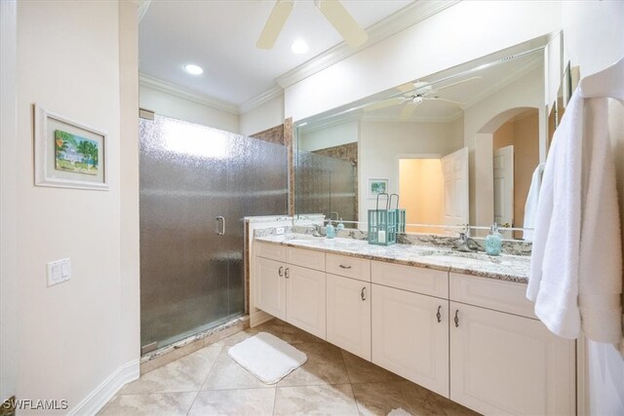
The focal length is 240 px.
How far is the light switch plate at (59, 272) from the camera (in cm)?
120.8
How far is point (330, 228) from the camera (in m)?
2.436
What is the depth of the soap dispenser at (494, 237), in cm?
154.3
